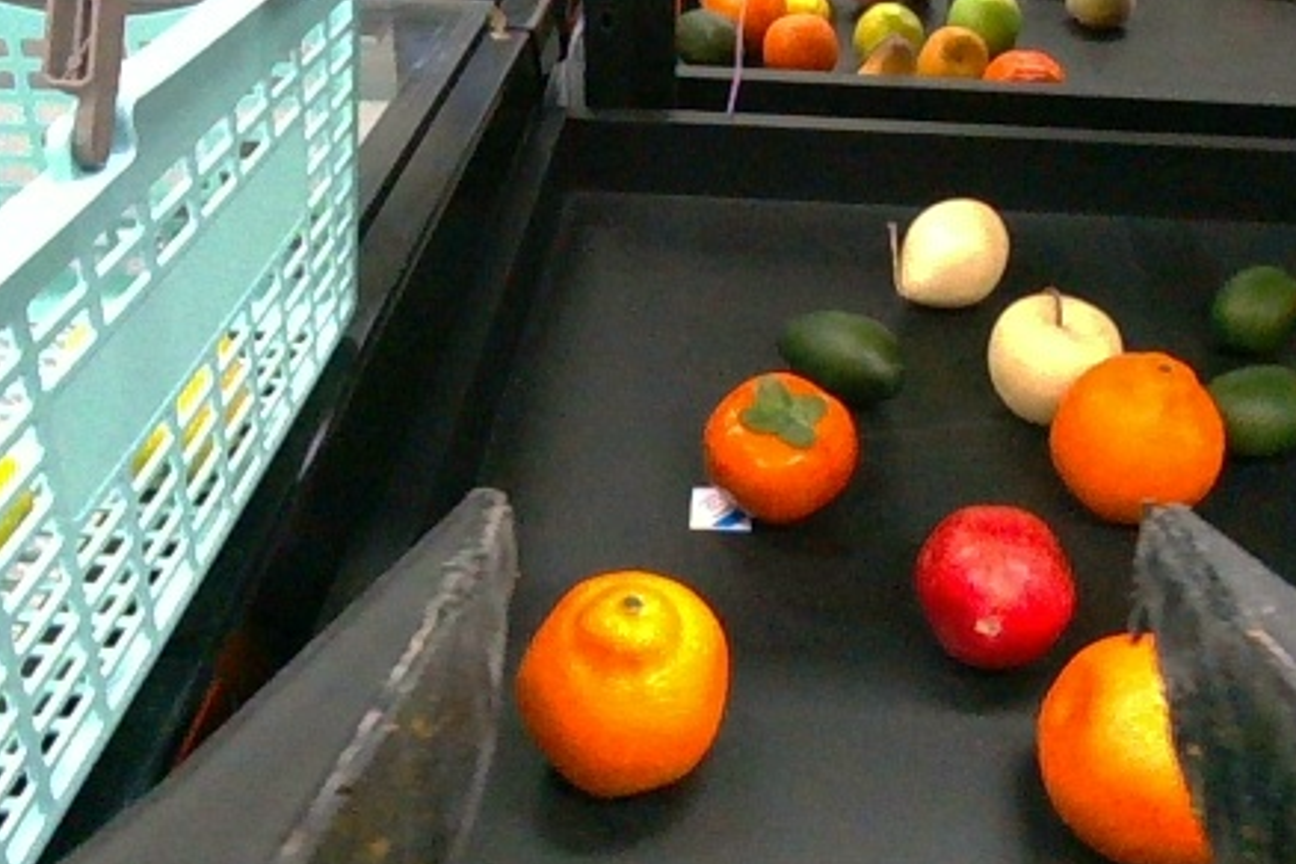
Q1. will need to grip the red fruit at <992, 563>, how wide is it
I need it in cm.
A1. 7.6 cm

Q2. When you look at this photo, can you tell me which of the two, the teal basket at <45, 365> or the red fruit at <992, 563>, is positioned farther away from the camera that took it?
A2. the red fruit

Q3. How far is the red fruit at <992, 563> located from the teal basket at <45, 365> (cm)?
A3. 42.8 cm

